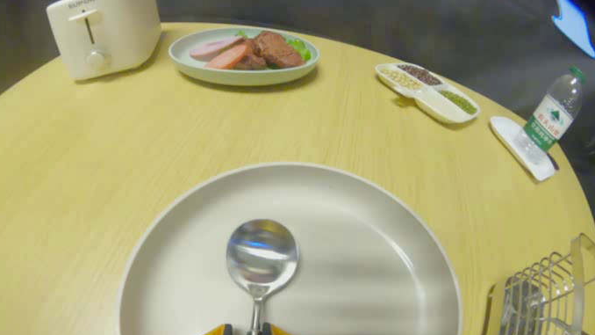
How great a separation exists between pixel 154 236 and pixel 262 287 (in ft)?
0.255

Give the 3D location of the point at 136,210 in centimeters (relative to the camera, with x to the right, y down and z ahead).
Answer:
(-12.8, 3.5, 20.2)

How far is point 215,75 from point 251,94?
5.4cm

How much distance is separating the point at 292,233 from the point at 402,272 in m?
0.090

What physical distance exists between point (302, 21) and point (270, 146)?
1.758 ft

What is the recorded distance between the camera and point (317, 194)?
8.84 inches

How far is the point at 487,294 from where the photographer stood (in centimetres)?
19.8

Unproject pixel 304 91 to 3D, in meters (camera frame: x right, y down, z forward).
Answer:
(0.013, -0.120, 0.383)

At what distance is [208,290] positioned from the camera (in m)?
0.160

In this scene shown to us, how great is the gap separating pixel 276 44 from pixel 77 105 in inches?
12.03

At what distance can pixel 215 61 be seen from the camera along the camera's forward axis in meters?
0.364

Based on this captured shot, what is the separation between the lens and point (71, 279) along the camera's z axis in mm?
147

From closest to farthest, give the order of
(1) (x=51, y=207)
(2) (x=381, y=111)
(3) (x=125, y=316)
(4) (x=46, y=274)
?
(3) (x=125, y=316) < (4) (x=46, y=274) < (1) (x=51, y=207) < (2) (x=381, y=111)

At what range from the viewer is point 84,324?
0.125m

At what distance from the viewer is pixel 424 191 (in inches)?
10.93

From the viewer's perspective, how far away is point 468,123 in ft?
1.343

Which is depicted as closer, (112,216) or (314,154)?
(112,216)

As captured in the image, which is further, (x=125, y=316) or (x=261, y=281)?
(x=261, y=281)

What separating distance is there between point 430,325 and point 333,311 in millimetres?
74

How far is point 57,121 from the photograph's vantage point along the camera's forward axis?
0.903 feet

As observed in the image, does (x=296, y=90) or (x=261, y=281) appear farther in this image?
(x=296, y=90)

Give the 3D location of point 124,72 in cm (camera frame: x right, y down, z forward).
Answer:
(-25.9, -18.9, 37.6)

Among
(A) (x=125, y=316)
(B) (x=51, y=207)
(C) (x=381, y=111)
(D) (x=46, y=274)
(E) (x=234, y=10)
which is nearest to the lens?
(A) (x=125, y=316)
